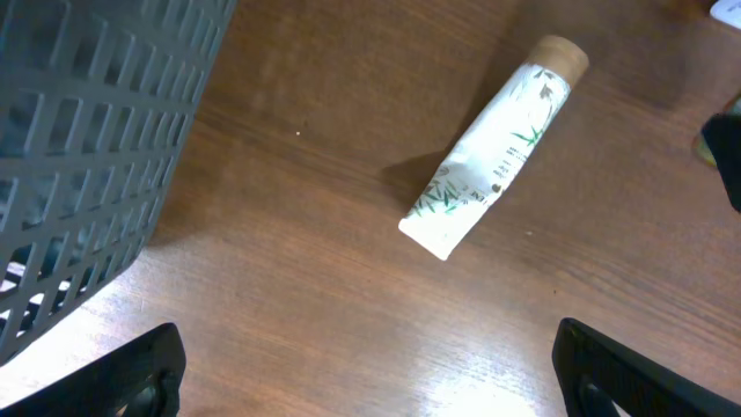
Within the frame, could more equal-width items be lined up side by side to the left of the grey basket near 107,59 than to its right?
no
With the gripper at the image centre, which of its sides is more likely to bump the grey basket near 107,59, left or right?
left
